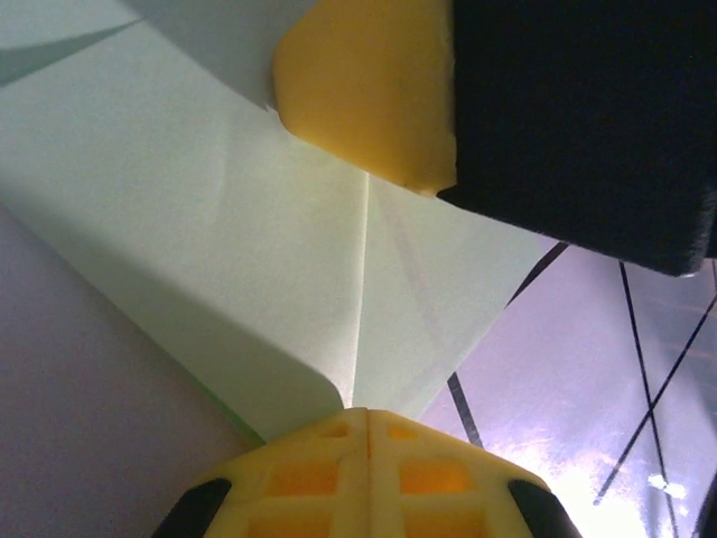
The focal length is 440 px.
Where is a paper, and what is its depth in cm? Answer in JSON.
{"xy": [150, 161], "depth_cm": 7.1}
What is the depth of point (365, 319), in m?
0.098
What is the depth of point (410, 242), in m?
0.105
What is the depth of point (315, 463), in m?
0.071
